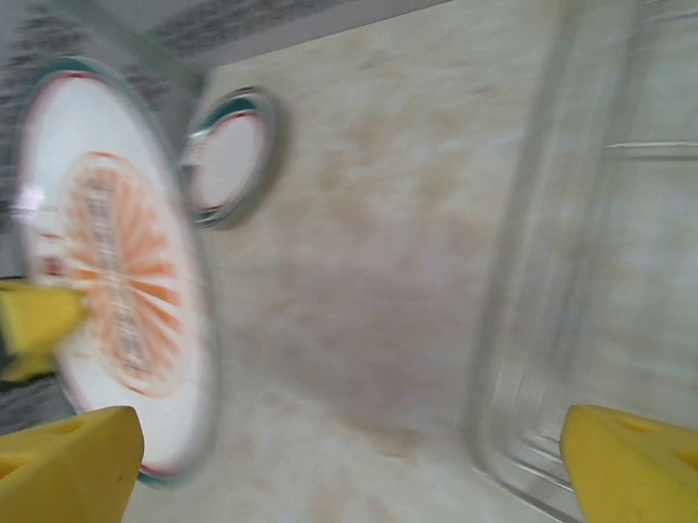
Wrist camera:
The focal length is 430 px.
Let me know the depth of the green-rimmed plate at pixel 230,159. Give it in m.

0.563 m

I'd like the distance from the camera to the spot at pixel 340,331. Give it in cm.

40.3 cm

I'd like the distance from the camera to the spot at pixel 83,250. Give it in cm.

20.5 cm

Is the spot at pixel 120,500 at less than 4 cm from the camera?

No

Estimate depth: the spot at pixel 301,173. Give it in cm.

50.3 cm

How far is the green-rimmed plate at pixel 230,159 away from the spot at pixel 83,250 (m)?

0.382 m

